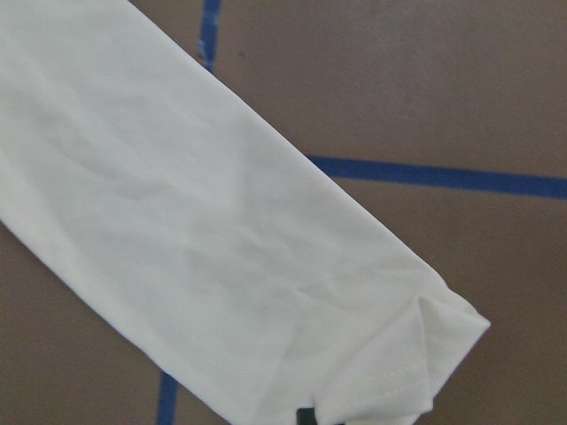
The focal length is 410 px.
[request] How far into the scene is the point at (530, 405), counting from the camera?
(A) 19.7cm
(B) 31.4cm
(C) 50.0cm
[reply] (A)
[request] Say how far the point at (226, 93) is from the point at (3, 134).
(A) 6.9cm
(B) 13.5cm
[reply] (B)
[request] If I drew a straight line from the point at (510, 213) to the point at (263, 336), how long would it be?
(A) 27.6cm
(B) 19.6cm
(C) 14.0cm
[reply] (C)
[request] Tell me the distance between the point at (508, 279) and the point at (530, 405).
(A) 9.2cm
(B) 6.1cm
(C) 4.0cm
[reply] (B)
[request] Is the point at (3, 134) farther from the camera than the point at (508, 279)?
(A) No
(B) Yes
[reply] (B)
[request] Where along the depth axis is the point at (263, 336), counting from the camera?
(A) 21.6cm
(B) 13.7cm
[reply] (A)
